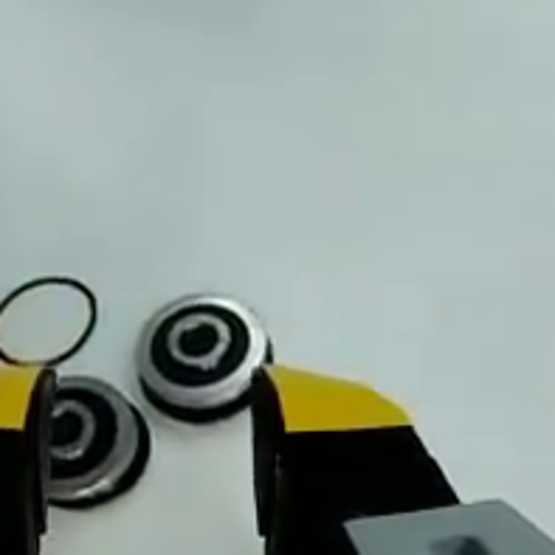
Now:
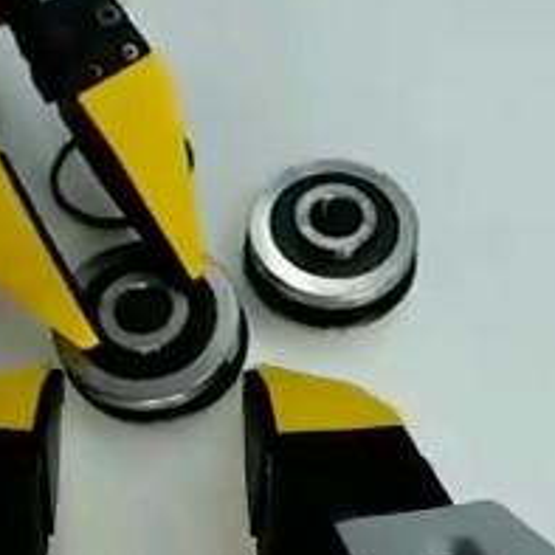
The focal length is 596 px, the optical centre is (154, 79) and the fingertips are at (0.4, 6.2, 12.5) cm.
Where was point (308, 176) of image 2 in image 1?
[177, 309]
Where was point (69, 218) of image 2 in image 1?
[5, 362]
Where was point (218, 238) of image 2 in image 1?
[114, 365]
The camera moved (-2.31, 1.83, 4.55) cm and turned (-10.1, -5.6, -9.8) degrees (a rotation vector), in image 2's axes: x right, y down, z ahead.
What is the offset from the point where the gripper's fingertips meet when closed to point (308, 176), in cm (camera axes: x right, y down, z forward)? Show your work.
Same point in image 1: (177, 309)
Lens distortion: large, but it mostly cancels out here
Corrected for the turn = (177, 309) rotated by (10.1, 5.6, 9.8) degrees = (204, 202)
Shift in x = 204 − 308 = -104 px
Pixels from centre = 204 − 154 = 50 px
Depth = (focal length × move right − pixels from centre × move ahead) / shift = (596 × (-2.31) − 50 × 4.55) / (-104) = (-1376.76 − 227.5) / (-104) = -1604.26 / (-104) = 15.4 cm
Right of the camera = (x − centre x) × depth / focal length = (308 − 154) × 15.4 / 596 = 4.0 cm
Down from the camera = (y − centre y) × depth / focal length = (176 − 79) × 15.4 / 596 = 2.5 cm
From the fingertips = (right, down, depth) − fingertips = (4.0, 2.5, 15.4) − (0.4, 6.2, 12.5) = (3.6, -3.7, 2.9) cm
Between the fingers? no
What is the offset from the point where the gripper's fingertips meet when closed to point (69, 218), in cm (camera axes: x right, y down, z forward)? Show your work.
Same point in image 1: (5, 362)
Lens distortion: too large to triangulate
Depth by eye ≈ 16.8 cm
Right of the camera = (x − centre x) × depth / focal length = (69 − 154) × 16.8 / 596 = -2.4 cm
Down from the camera = (y − centre y) × depth / focal length = (218 − 79) × 16.8 / 596 = 3.9 cm
From the fingertips = (right, down, depth) − fingertips = (-2.4, 3.9, 16.8) − (0.4, 6.2, 12.5) = (-2.8, -2.3, 4.3) cm
Between the fingers? no
